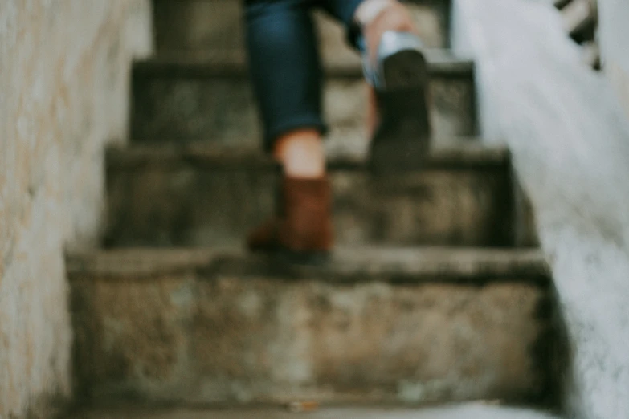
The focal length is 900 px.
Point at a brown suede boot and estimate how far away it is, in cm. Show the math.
Position in the image: (299, 222)
Opposite edges: (281, 254), (324, 177)
Size in pixels = √((324 − 281)² + (254 − 177)²) = 88 px
Physical size ≈ 14.0 cm
Distance = focal length × physical size / size in pixels = 900 × 14.0 / 88 = 143.2 cm
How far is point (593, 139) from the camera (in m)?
1.403
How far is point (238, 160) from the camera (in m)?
1.650
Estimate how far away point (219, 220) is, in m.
1.656
